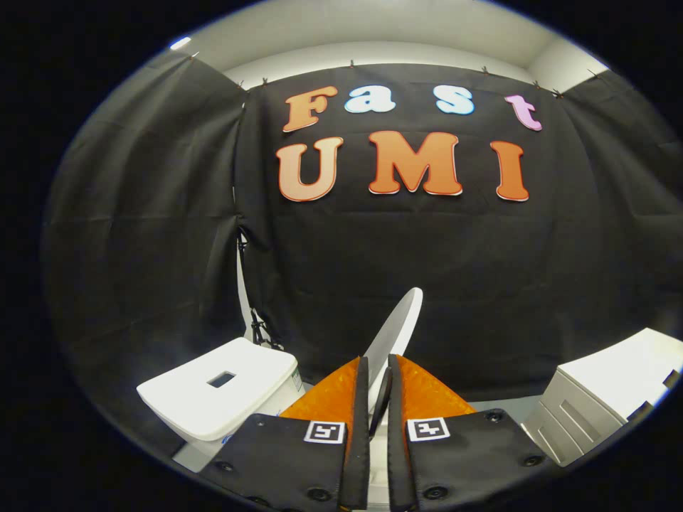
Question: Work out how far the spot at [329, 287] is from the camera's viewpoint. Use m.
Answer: 1.061 m or so.

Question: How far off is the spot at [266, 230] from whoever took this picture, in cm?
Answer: The camera is 115.0 cm from the spot at [266, 230].

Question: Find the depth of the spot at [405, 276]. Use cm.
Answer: I'd say 92.0 cm.

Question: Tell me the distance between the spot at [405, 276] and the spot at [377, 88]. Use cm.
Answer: About 104.4 cm, straight-line.

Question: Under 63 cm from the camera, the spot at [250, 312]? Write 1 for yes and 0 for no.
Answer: 0

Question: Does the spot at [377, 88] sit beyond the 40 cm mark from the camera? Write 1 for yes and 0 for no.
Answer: 1

